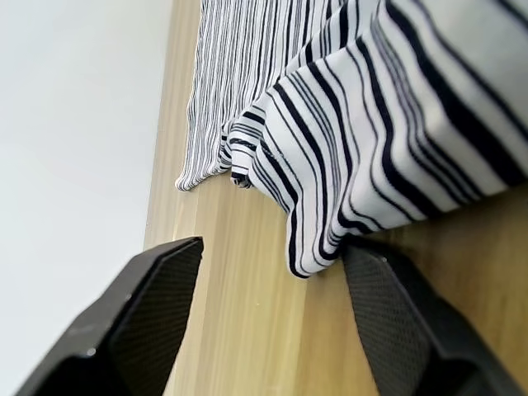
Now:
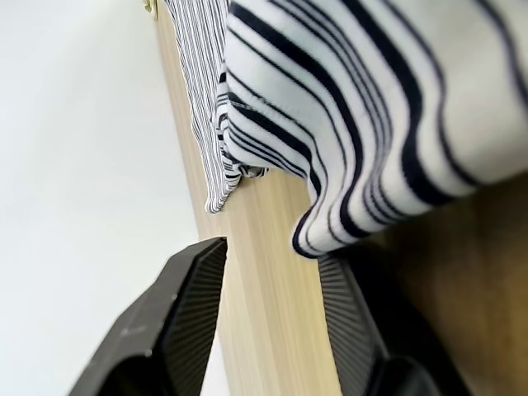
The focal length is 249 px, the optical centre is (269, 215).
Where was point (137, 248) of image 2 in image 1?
[76, 209]
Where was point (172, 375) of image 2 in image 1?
on the gripper
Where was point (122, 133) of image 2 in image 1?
[103, 91]
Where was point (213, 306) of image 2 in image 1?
on the gripper
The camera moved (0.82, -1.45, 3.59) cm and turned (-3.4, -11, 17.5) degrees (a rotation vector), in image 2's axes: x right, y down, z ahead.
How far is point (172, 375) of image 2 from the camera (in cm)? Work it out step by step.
Match in image 1: it moves with the camera, so can't triangulate
Depth by eye ≈ 5.7 cm
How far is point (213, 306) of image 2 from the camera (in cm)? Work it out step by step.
Match in image 1: it moves with the camera, so can't triangulate
Depth by eye ≈ 8.3 cm
